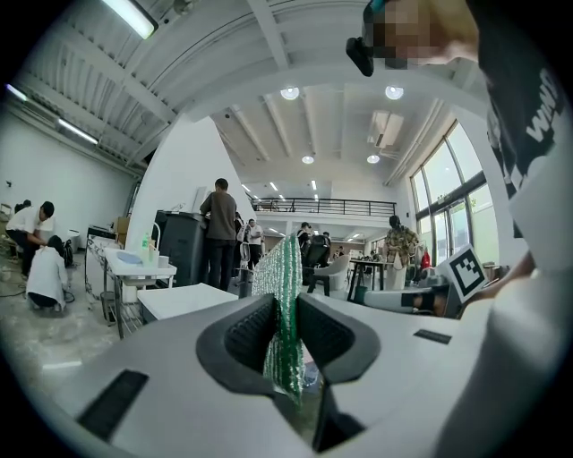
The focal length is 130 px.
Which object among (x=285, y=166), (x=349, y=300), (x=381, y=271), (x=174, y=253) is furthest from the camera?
(x=285, y=166)

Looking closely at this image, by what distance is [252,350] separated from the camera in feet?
0.227

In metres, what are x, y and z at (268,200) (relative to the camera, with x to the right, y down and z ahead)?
(-0.925, -1.513, 7.470)

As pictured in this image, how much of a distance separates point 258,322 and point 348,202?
6799 millimetres

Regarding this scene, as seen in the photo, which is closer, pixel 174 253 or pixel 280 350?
pixel 280 350

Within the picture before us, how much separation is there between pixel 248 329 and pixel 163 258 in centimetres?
126.0

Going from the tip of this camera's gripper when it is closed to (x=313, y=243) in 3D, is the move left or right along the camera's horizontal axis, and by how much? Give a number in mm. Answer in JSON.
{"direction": "right", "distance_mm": 422}

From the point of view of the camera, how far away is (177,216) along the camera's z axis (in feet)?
4.499

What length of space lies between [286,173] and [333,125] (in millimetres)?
3187

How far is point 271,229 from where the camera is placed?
7.077m

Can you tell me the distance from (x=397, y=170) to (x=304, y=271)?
6246 millimetres

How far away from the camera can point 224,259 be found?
1.585 metres

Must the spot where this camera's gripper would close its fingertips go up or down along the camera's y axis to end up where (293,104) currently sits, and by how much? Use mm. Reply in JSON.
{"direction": "up", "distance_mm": 4446}

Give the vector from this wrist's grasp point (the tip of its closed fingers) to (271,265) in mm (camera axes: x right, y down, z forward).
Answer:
(-20, -19, 8)

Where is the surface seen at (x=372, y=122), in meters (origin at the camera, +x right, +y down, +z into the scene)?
(2.999, -3.560, 3.389)

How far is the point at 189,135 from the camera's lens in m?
1.642

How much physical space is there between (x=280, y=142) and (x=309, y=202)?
3.217 m

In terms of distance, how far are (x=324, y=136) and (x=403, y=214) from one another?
4817mm

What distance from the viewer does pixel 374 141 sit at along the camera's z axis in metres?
3.895

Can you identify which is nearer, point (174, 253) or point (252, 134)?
point (174, 253)

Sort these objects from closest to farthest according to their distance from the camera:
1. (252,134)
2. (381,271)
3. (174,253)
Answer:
(174,253) → (381,271) → (252,134)

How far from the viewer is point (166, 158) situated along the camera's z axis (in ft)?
4.289

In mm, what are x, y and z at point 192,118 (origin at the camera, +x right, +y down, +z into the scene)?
(-1325, -1583, 1398)

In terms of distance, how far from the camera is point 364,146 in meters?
4.719

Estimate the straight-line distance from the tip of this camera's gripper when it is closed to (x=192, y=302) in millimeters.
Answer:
631

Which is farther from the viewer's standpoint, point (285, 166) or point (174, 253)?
point (285, 166)

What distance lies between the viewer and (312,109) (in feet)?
12.613
